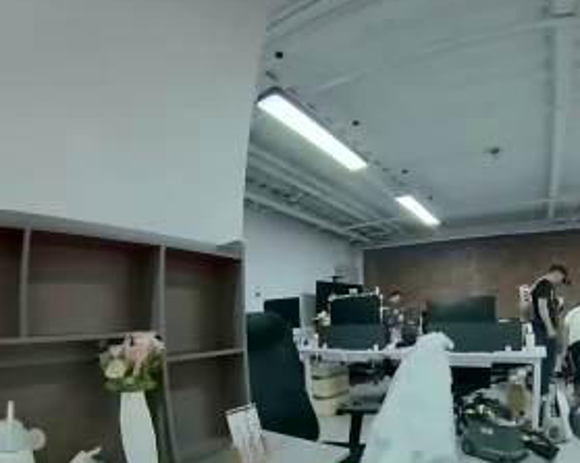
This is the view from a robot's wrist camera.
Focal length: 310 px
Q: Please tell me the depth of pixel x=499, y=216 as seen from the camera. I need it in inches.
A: Around 172.3 inches.
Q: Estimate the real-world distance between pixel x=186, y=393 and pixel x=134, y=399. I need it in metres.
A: Around 0.270 metres.
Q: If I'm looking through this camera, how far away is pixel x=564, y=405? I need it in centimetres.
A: Around 147.0 centimetres.
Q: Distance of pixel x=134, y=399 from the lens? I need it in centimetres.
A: Around 63.9 centimetres.
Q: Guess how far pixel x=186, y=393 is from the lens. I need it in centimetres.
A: Around 88.1 centimetres.
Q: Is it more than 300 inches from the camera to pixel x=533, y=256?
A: No.
